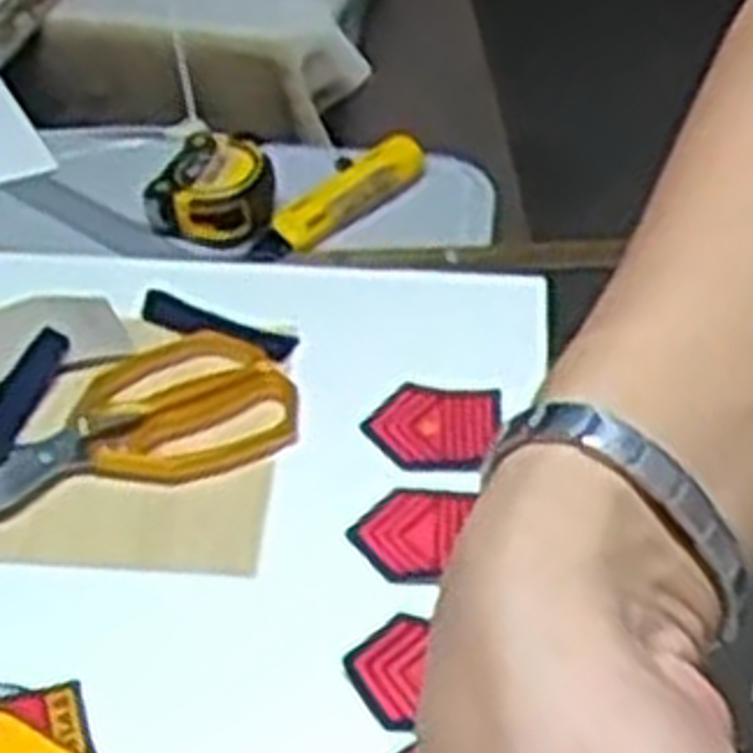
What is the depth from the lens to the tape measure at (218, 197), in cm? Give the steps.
Opposite edges: (143, 193), (276, 193)
Physical span across the line of sight ≈ 8.1 cm
Span in pixels = 276 - 143 = 133 px
Focal length ≈ 1750 px
Distance from the camera = focal length * physical span / span in pixels = 1750 * 8.1 / 133 = 106.6 cm
